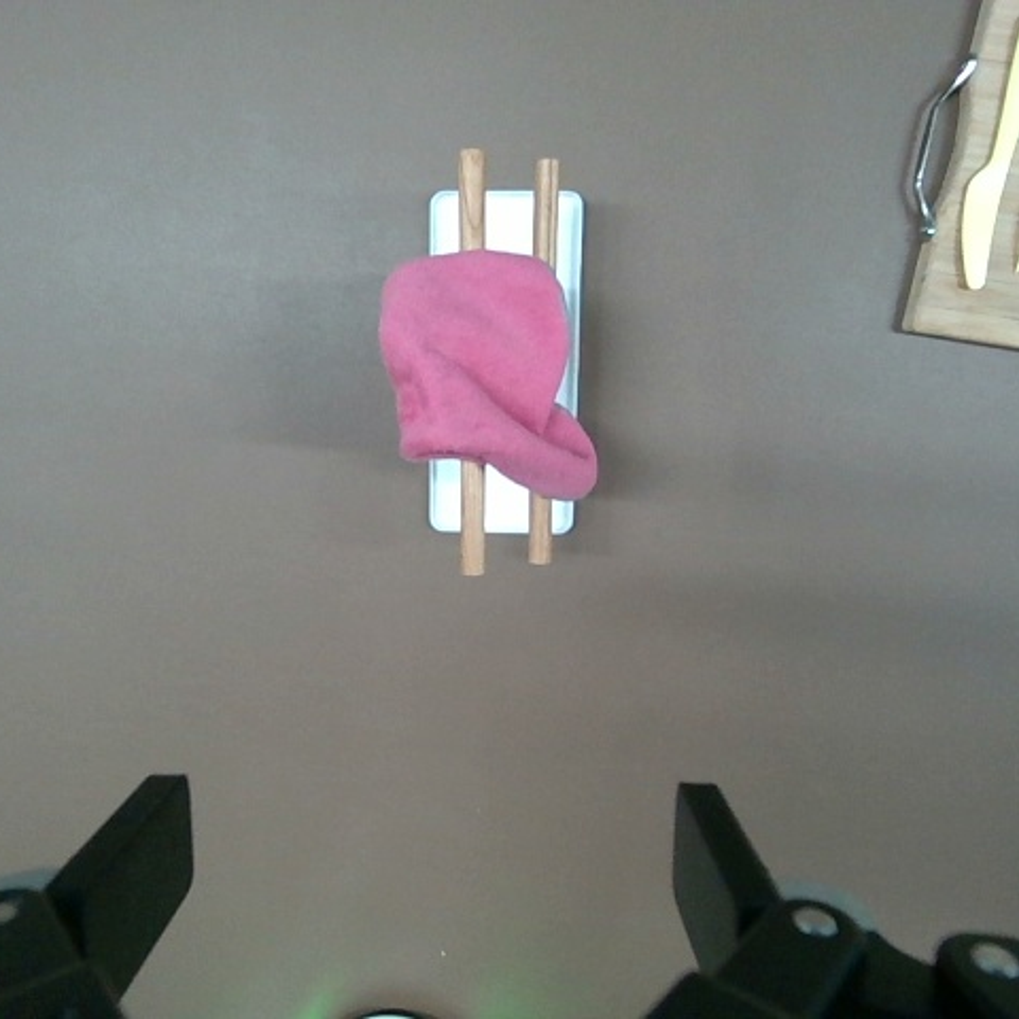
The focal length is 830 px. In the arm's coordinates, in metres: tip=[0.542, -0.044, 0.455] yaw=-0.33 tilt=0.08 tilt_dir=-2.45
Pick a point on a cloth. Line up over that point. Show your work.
Cloth: at (472, 319)
Spot straight below the gripper: (497, 511)
Error right in the picture ≈ -0.008 m
Error up in the picture ≈ 0.124 m
Picture right, in the arm's axes = (cos(yaw), sin(yaw)) = (cos(-0.33), sin(-0.33)) = (0.946, -0.324)
Picture up, in the arm's axes = (-sin(yaw), cos(yaw)) = (0.324, 0.946)
Move = error right * picture right + error up * picture up = -0.008 * (0.946, -0.324) + 0.124 * (0.324, 0.946) = (0.033, 0.120) m
Goal = tip + move = (0.542, -0.044) + (0.033, 0.120) = (0.575, 0.076) m
Length of the move = sqrt(0.033^2 + 0.120^2) = 0.124 m
Lined up before moving (within 0.02 m)? 0.124 >= 0.02, so no
